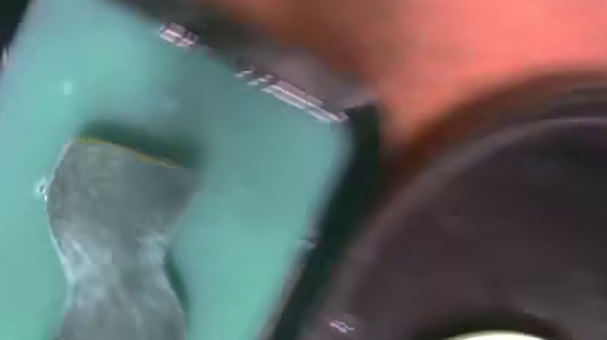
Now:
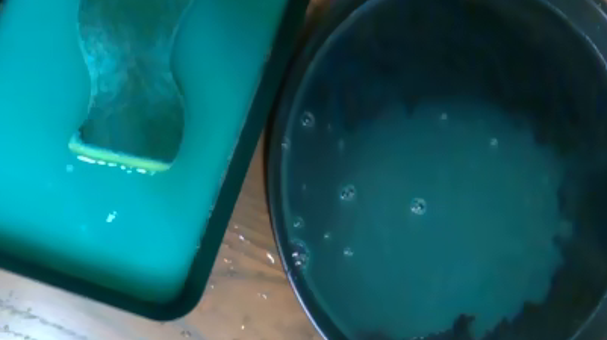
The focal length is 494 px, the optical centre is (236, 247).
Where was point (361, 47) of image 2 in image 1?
[433, 228]
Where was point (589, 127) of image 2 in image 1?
out of view
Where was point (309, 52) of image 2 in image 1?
[362, 238]
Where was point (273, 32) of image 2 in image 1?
[316, 209]
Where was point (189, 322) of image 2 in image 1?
out of view
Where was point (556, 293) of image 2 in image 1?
out of view
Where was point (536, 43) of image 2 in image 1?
out of view
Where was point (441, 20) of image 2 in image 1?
[548, 189]
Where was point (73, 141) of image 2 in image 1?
out of view
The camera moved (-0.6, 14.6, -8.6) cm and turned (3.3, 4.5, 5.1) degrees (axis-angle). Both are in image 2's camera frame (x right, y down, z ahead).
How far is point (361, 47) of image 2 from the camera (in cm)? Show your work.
Match in image 1: (433, 228)
Lens distortion: small
Without the rotation = (433, 228) rotated by (-3.3, -4.5, -5.1) degrees = (388, 241)
Disparity in y = 241 − 47 = 194 px
Pixels from centre = 241 − 247 = -6 px
Depth = (focal length × move down − pixels from centre × move ahead) / disparity = (494 × 14.6 − (-6) × (-8.6)) / 194 = (7212.4 − 51.6) / 194 = 7160.8 / 194 = 36.9 cm
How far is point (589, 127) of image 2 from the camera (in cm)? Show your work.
Match in image 1: out of view, so can't triangulate
Depth by eye ≈ 41.6 cm
